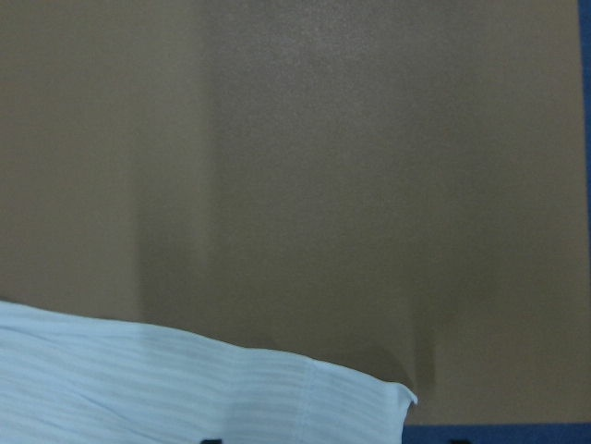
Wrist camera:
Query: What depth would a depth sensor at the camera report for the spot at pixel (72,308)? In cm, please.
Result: 18.4
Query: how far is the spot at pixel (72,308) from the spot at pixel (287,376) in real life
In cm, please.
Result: 9.7
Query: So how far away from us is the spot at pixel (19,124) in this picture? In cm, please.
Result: 18.8
